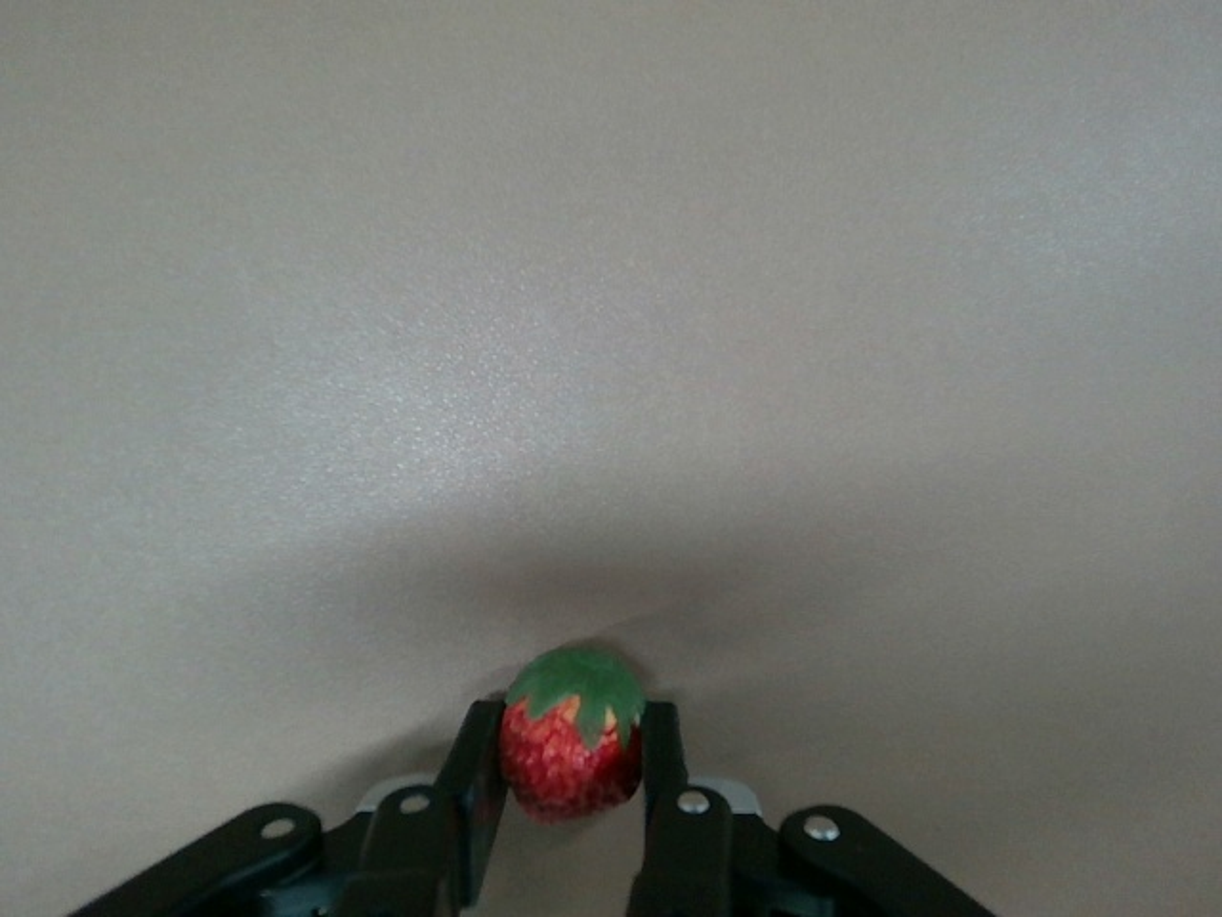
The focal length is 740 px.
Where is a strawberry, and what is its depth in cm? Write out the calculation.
Position in the image: (569, 736)
Opposite edges: (573, 646), (573, 816)
Apparent span = 816 − 646 = 170 px
Physical span ≈ 3.1 cm
Depth = focal length × physical span / apparent span = 740 × 3.1 / 170 = 13.5 cm
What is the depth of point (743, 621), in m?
0.17
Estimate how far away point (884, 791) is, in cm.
16.8
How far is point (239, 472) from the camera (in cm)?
15.8
